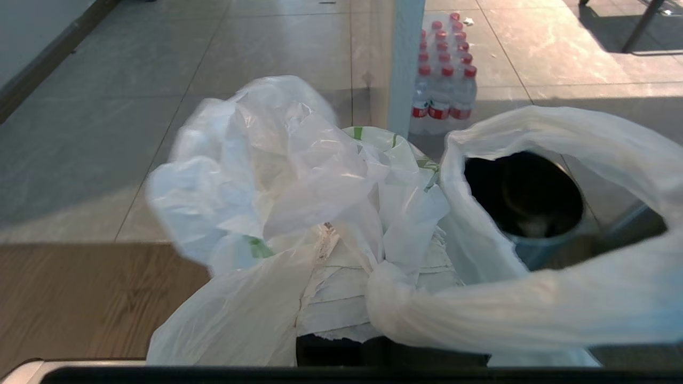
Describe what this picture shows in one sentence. White plastic bags fill the foreground in front of a tiled floor, with a dark bin on the right and a pack of clear bottles with red caps farther back.
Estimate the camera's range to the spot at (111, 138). 1.13 metres
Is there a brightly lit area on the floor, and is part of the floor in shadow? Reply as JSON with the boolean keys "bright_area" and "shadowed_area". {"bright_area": true, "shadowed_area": true}
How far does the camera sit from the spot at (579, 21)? 1.53 metres
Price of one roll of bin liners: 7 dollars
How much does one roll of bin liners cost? One roll of bin liners costs 7 dollars.
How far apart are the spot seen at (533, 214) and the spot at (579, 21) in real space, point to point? 1.39 metres
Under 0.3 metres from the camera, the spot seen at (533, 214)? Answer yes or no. no
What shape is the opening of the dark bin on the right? The opening of the dark bin is round.
